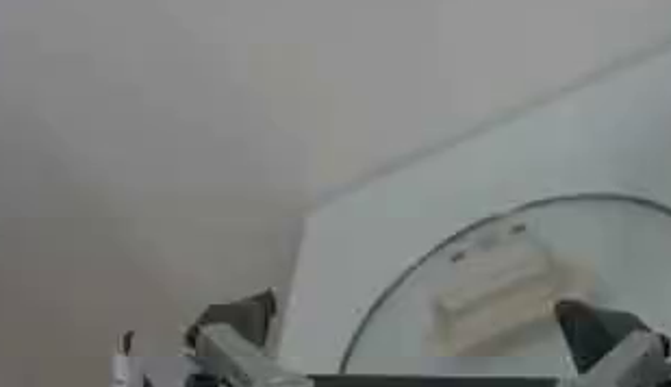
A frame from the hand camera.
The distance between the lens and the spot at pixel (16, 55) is 75.5 centimeters.
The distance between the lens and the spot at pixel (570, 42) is 69.0 centimeters.
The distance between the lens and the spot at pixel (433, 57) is 71.3 centimeters.
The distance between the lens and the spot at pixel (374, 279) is 64.3 centimeters.
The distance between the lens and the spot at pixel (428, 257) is 61.1 centimeters.
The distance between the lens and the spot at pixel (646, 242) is 50.0 centimeters.
